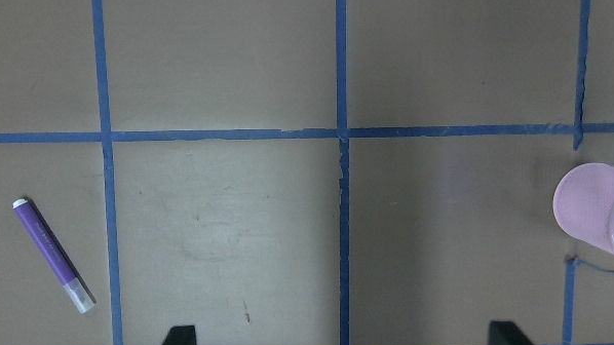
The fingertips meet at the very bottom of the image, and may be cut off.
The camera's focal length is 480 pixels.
lateral offset of the pink cup from the gripper fingers? (Unit: mm)
right by 248
Give the along-axis distance from the fingertip plane to the purple pen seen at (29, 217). (Unit: mm) Number only.
319
Align with the purple pen: left or right?
left
